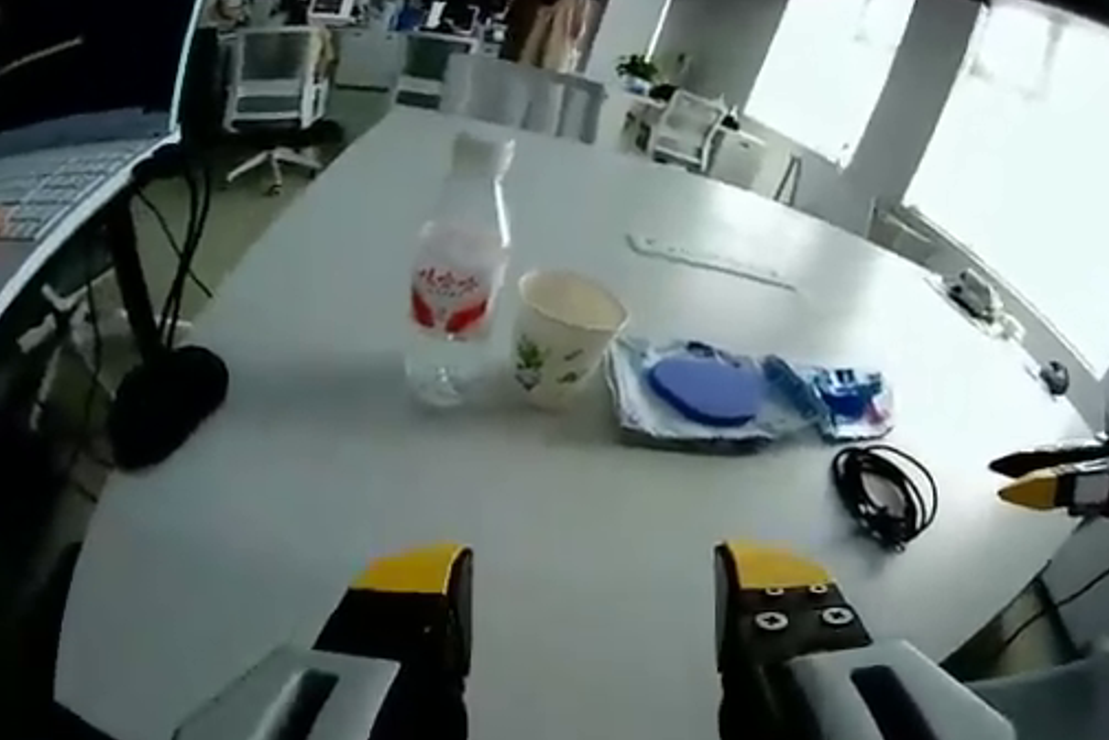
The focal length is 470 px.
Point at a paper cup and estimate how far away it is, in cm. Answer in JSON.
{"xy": [560, 335], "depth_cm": 27.9}
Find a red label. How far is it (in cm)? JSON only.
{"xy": [454, 296], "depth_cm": 24.3}
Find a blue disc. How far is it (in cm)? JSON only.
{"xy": [698, 390], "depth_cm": 37.9}
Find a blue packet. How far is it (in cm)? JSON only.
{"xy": [828, 395], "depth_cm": 41.6}
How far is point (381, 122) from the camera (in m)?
0.80
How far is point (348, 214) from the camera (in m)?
0.46
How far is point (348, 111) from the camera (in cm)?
320.8
